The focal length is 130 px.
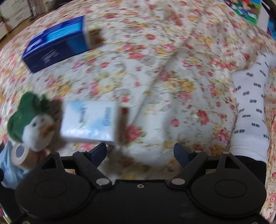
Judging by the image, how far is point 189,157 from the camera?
0.10m

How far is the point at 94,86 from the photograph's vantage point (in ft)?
0.63

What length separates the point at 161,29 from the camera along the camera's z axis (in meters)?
0.28

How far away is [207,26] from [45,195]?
46.9cm

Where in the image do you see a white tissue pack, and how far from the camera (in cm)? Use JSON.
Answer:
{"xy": [91, 120], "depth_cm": 14.1}

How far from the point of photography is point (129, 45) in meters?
0.24

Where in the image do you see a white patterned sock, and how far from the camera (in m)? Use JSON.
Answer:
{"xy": [252, 110], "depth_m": 0.182}

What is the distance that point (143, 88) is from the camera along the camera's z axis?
195mm

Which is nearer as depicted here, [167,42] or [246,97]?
[246,97]

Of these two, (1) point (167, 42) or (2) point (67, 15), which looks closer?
(1) point (167, 42)

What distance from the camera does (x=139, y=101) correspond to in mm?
186

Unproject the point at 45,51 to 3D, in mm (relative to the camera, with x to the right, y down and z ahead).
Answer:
(-192, -123, 181)

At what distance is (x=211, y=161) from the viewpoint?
0.08 metres

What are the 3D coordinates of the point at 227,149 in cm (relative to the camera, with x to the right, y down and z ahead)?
(14.6, 6.2, 17.8)

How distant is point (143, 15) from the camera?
0.32m

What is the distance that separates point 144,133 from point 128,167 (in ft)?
0.17

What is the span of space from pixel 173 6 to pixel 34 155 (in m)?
0.53

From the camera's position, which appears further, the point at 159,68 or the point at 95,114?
the point at 159,68

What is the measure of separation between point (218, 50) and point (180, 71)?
224mm
